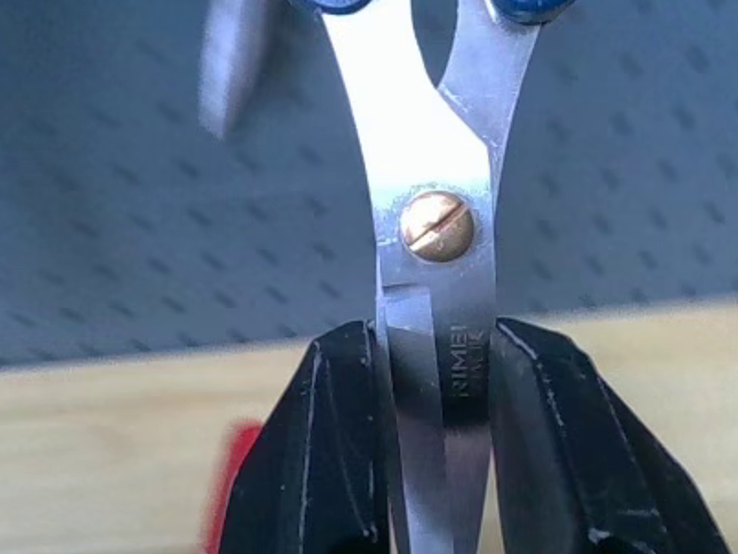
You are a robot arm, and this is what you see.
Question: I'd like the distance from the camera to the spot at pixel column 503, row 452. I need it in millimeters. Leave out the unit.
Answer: 90

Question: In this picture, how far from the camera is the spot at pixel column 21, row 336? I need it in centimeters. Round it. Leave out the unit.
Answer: 35

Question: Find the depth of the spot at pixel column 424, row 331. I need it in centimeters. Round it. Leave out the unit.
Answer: 10

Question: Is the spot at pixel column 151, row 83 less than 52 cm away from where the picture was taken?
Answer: yes

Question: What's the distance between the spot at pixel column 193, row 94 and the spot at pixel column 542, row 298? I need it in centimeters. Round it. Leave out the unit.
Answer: 18

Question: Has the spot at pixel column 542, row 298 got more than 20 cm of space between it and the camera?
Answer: yes

